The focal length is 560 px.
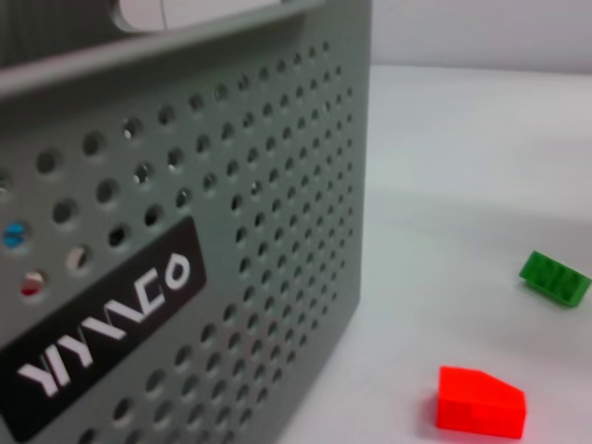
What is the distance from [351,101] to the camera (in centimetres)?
21.7

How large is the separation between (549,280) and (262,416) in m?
0.18

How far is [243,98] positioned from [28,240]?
6.9 cm

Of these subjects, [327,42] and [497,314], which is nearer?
[327,42]

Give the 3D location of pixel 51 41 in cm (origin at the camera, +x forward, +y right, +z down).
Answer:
(34.2, -14.4, -11.1)

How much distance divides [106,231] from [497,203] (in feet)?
1.09

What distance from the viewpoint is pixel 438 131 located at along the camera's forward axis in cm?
53.4

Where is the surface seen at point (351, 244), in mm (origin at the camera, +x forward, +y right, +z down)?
(248, 27, 9)

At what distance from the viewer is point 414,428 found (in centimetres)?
22.4

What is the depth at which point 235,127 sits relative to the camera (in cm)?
14.8

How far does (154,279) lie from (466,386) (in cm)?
14.3

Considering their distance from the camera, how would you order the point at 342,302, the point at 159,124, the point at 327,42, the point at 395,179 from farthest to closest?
the point at 395,179, the point at 342,302, the point at 327,42, the point at 159,124

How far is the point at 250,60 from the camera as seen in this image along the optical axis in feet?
0.48

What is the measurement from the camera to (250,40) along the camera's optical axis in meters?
0.15

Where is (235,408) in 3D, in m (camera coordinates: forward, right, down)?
(0.175, -0.017, 0.057)

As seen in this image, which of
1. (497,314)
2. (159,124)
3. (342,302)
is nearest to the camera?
(159,124)

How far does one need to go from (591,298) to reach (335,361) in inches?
5.48

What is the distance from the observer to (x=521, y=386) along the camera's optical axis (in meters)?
0.24

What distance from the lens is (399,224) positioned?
377mm

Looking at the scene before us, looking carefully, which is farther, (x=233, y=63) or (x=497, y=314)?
(x=497, y=314)

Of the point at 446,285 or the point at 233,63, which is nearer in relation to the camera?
the point at 233,63

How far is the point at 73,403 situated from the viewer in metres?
0.12
